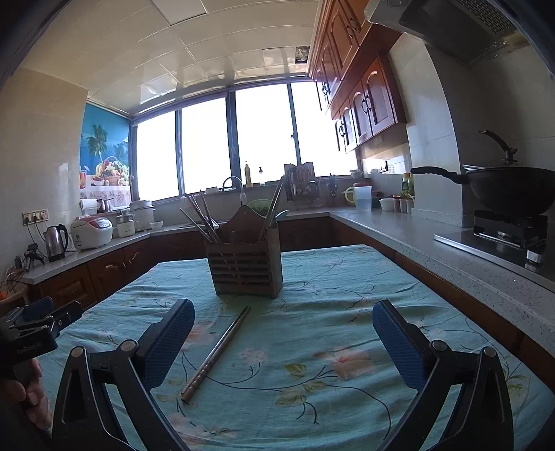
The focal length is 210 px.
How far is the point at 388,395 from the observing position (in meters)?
0.147

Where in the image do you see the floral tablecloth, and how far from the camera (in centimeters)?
[347,288], 40.6 centimeters

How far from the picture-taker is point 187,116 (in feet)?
6.453

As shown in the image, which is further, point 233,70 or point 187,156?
point 187,156

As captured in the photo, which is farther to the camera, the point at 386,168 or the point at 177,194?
the point at 177,194

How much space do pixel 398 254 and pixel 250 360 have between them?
46.3 cm

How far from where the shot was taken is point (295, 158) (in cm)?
208.9

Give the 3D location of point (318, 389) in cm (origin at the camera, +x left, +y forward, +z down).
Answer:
(-3.8, 17.7, 15.7)

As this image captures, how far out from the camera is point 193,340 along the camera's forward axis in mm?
281

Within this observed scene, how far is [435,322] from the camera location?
0.237 m

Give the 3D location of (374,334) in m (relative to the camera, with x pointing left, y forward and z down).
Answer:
(-0.127, 0.252, 0.133)

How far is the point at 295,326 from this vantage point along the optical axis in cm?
30.5

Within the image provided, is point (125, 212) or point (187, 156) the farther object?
point (187, 156)

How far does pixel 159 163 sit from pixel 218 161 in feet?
2.419

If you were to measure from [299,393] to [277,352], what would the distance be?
76mm

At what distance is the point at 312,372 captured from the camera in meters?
0.205

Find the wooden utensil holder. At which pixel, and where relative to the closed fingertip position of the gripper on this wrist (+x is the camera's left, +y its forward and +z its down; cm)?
[245, 267], offset (7.4, 28.6, 2.3)

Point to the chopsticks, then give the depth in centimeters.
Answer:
(217,352), 24.7 centimeters

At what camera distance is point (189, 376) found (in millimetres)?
204

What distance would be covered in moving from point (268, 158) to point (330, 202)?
0.789 meters
